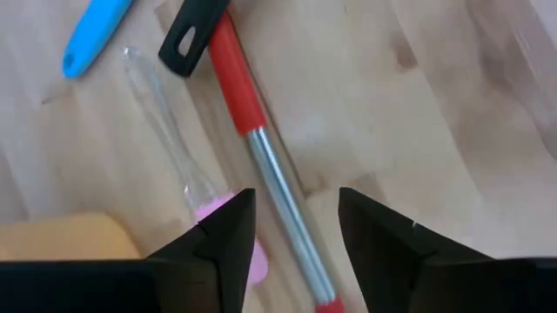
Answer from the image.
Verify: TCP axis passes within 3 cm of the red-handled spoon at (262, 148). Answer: yes
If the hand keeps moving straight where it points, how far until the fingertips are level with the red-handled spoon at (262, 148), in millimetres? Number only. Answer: 65
